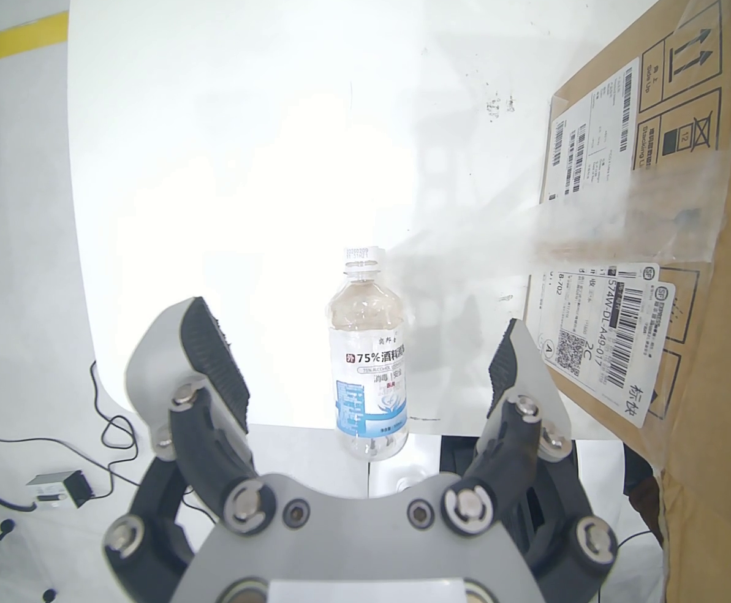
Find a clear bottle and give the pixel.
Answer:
[368,374]

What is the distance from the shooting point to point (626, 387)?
0.156 meters

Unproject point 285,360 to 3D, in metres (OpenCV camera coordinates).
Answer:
(-0.082, 0.060, 0.297)

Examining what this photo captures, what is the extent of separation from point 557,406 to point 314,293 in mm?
226

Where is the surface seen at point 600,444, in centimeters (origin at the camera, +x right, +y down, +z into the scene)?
(51.8, 31.5, 61.5)

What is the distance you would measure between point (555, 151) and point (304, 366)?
0.966ft

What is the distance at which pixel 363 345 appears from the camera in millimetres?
214

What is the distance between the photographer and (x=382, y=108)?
25.1 centimetres

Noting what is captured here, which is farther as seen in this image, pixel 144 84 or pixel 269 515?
pixel 144 84

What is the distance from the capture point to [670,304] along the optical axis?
0.131 m

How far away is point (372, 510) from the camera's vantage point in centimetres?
5.8

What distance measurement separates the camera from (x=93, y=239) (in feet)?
0.909

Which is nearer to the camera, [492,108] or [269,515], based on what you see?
[269,515]

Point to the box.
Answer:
(685,227)

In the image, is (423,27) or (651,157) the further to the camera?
(423,27)

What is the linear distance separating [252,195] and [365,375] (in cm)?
19.2

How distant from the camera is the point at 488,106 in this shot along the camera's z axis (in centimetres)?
24.8

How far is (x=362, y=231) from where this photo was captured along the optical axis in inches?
10.68

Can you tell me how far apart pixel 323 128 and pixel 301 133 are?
0.065 ft
